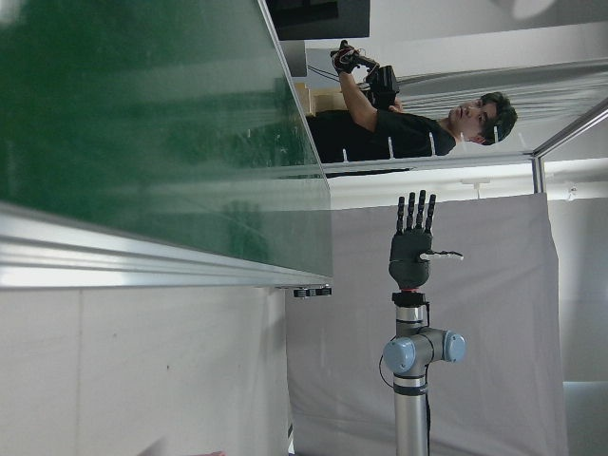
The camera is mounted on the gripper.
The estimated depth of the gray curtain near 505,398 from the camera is 1.478 metres.
